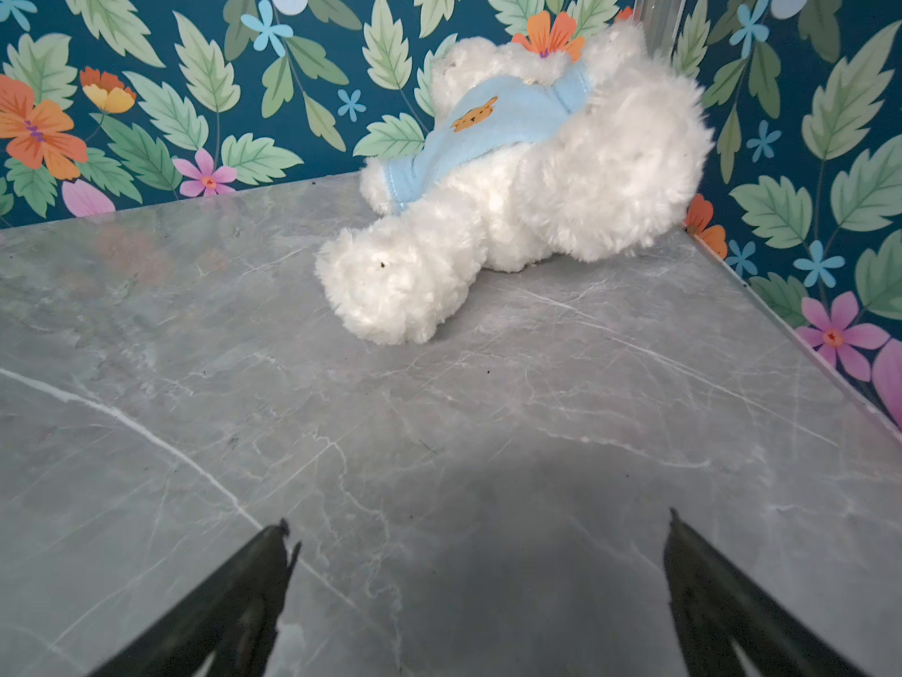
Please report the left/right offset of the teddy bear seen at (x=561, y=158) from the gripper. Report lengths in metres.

Right: 0.041 metres.

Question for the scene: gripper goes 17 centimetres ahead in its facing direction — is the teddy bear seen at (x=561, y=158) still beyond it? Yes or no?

No.

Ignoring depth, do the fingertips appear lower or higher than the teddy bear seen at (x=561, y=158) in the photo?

Lower.

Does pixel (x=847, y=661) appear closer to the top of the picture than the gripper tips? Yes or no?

No.

